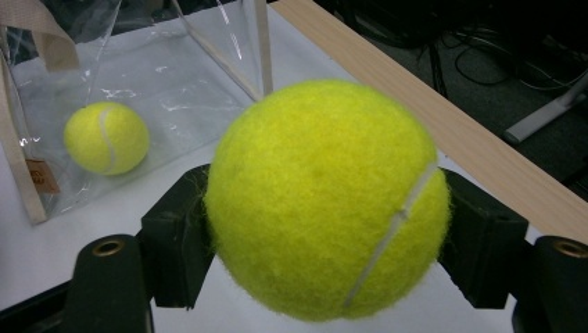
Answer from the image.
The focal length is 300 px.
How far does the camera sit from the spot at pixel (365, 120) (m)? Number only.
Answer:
0.068
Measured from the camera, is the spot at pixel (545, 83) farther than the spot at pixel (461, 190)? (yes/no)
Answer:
yes
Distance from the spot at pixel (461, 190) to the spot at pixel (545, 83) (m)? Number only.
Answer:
1.745
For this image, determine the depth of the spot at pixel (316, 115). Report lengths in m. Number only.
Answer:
0.068
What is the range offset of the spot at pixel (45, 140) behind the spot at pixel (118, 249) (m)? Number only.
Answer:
0.238
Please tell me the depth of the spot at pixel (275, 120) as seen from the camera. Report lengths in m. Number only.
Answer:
0.070
